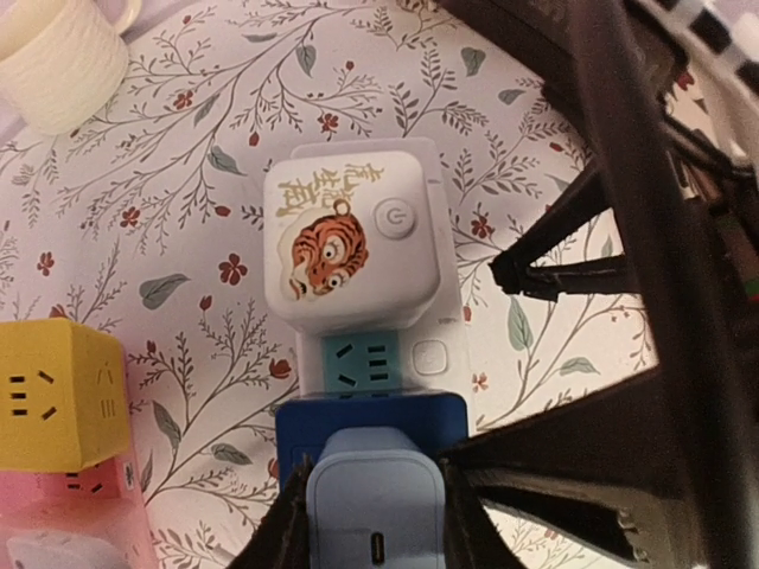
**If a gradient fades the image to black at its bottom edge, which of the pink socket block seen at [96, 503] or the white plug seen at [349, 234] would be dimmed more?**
the pink socket block

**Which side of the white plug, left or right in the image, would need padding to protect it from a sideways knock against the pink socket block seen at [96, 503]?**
left

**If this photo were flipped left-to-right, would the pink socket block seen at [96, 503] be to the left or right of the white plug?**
right

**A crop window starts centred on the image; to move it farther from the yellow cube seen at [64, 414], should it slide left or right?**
right

